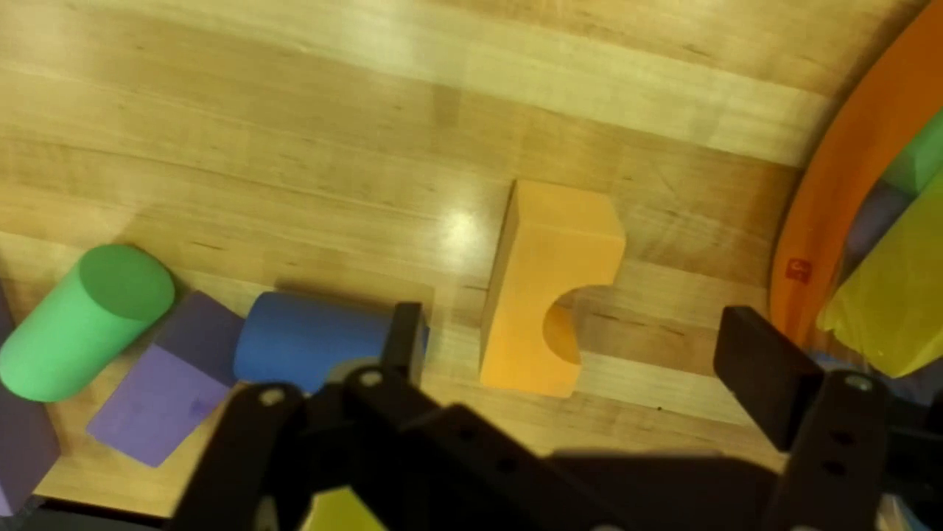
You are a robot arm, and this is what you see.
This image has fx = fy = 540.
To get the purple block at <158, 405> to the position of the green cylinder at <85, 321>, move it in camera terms 1.5 cm left, 3.9 cm up and 2.3 cm back.
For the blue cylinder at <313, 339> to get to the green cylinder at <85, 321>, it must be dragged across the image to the left.
